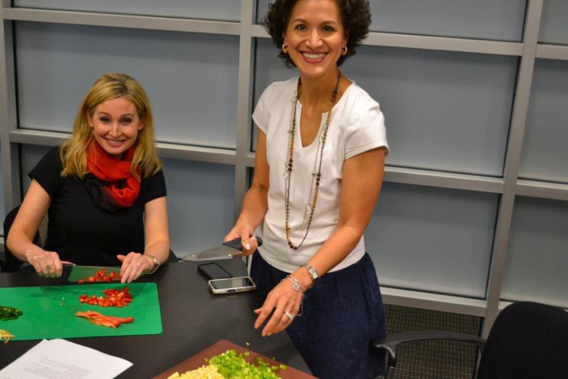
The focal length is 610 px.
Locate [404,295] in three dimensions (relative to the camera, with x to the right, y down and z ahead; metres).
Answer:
(0.61, 0.53, 3.05)

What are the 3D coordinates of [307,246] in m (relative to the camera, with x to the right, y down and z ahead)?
(0.08, 0.19, 1.97)

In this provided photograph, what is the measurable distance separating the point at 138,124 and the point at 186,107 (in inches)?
30.8

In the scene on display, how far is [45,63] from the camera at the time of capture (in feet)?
10.4

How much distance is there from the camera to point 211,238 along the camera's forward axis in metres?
3.29

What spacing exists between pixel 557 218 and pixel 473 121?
640 mm

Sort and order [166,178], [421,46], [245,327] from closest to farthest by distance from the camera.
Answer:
[245,327]
[421,46]
[166,178]

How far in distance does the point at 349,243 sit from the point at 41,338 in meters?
0.90

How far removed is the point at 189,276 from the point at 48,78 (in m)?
1.73

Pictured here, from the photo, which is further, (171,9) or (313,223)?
(171,9)

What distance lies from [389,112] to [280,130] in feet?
3.45

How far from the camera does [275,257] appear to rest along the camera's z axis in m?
2.05

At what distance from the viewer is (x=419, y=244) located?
122 inches

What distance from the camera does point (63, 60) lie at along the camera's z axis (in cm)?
314

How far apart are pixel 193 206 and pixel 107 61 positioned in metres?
0.87

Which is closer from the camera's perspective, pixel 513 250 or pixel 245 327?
pixel 245 327

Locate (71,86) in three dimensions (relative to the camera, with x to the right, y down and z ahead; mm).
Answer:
(-1110, -540, 3176)

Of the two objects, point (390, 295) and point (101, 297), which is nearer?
point (101, 297)

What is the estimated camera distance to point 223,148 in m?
3.14

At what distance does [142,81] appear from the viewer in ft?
10.2

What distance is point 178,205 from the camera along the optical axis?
3.27 meters

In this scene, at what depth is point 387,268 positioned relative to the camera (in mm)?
3168

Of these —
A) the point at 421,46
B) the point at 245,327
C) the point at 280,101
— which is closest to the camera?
the point at 245,327
